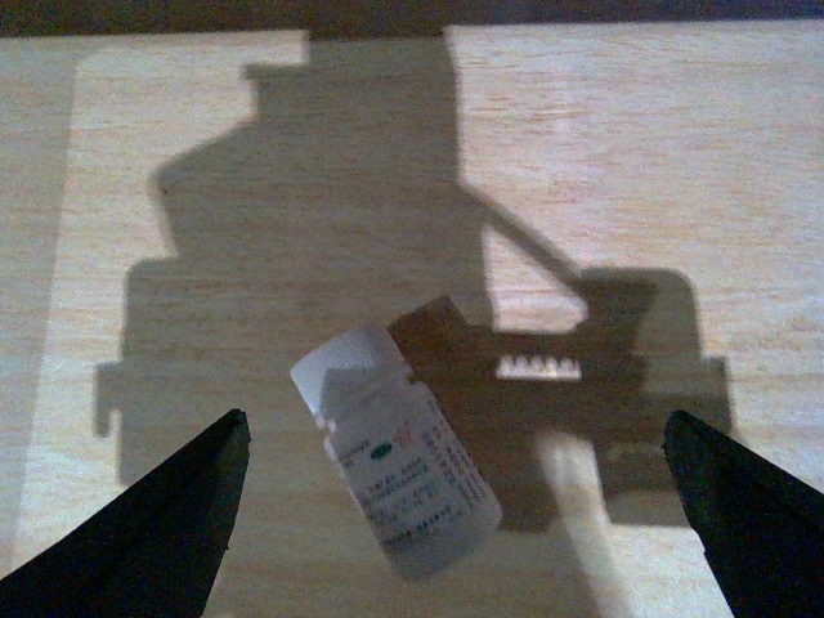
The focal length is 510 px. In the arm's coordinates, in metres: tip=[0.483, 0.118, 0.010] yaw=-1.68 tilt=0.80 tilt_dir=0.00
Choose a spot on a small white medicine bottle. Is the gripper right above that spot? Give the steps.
Small white medicine bottle: at (394, 451)
Where the gripper would land: (454, 432)
Gap right in the picture ≈ -0.012 m
Gap up in the picture ≈ -0.003 m
Picture right, in the arm's axes = (cos(yaw), sin(yaw)) = (cos(-1.68), sin(-1.68)) = (-0.109, -0.994)
Picture up, in the arm's axes = (-sin(yaw), cos(yaw)) = (0.994, -0.109)
Move = gap right × picture right + gap up × picture up = -0.012 × (-0.109, -0.994) + (-0.003) × (0.994, -0.109) = (-0.002, 0.012) m
Goal = tip + move = (0.483, 0.118) + (-0.002, 0.012) = (0.481, 0.130) m
Length of the move = √((-0.002)² + 0.012²) = 0.012 m
Lined up (within 0.02 m)? 0.012 < 0.02, so yes
